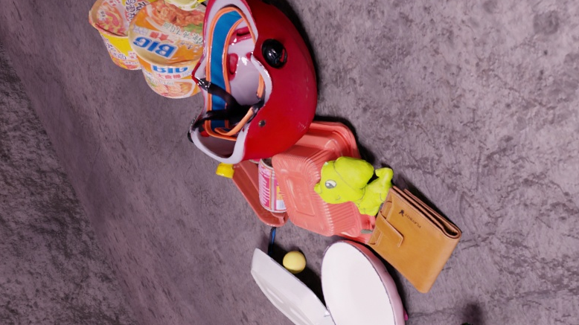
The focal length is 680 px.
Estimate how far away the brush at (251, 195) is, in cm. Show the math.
Edge pixels: (239, 162), (279, 227)
Real size parallel to the image plane ≈ 13.2 cm
Size in the image = √((279 − 239)² + (227 − 162)²) = 76 px
Depth = focal length × real size ÷ size in the image = 680 × 13.2 ÷ 76 = 118.1 cm
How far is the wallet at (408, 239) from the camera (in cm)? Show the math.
Edge pixels: (378, 213), (445, 263)
Real size parallel to the image plane ≈ 10.9 cm
Size in the image = √((445 − 378)² + (263 − 213)²) = 84 px
Depth = focal length × real size ÷ size in the image = 680 × 10.9 ÷ 84 = 88.2 cm
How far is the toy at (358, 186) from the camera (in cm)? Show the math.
Edge pixels: (320, 171), (388, 193)
Real size parallel to the image plane ≈ 9.4 cm
Size in the image = √((388 − 320)² + (193 − 171)²) = 71 px
Depth = focal length × real size ÷ size in the image = 680 × 9.4 ÷ 71 = 90.0 cm
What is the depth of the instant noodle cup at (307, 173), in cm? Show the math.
Edge pixels: (324, 121), (324, 235)
Real size parallel to the image plane ≈ 16.5 cm
Size in the image = 235 − 121 = 114 px
Depth = focal length × real size ÷ size in the image = 680 × 16.5 ÷ 114 = 98.4 cm
